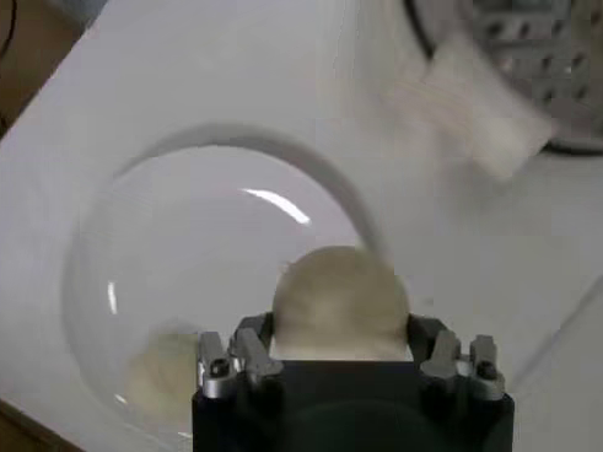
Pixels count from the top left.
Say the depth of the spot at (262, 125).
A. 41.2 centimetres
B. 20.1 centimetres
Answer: A
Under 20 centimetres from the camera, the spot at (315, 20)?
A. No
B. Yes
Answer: A
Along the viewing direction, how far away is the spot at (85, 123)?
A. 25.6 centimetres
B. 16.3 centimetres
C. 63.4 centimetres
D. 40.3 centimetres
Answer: D
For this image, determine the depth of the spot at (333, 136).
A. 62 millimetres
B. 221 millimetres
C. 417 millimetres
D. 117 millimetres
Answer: C
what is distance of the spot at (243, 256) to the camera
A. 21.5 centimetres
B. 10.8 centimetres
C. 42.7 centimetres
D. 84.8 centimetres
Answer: C
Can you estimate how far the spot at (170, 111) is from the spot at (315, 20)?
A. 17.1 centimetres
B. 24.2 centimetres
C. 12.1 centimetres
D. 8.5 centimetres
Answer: A
